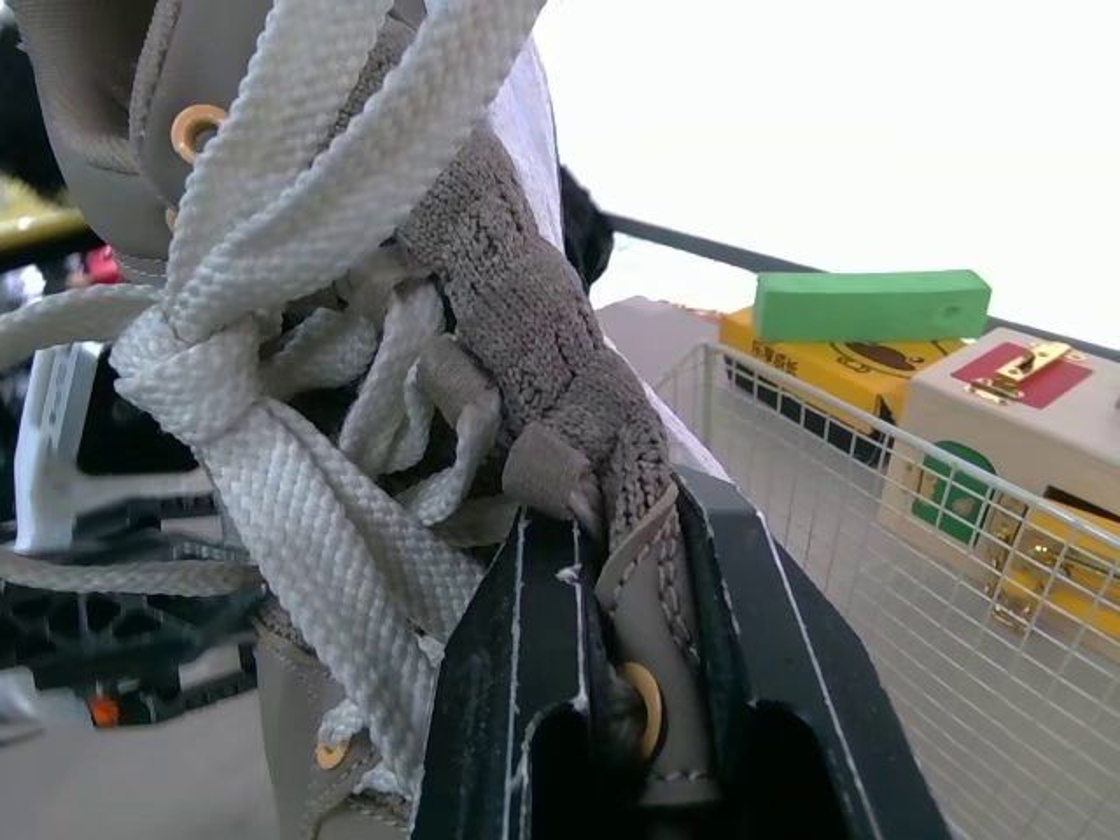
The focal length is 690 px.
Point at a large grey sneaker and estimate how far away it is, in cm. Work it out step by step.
Location: (515, 375)
Edges: (199, 458), (595, 322)
Apparent size = √((595 - 199)² + (458 - 322)²) = 419 px
Physical size ≈ 5.1 cm
Distance = focal length × physical size / apparent size = 690 × 5.1 / 419 = 8.4 cm
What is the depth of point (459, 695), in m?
0.060
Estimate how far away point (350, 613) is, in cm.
7.5
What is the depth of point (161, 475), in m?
0.198
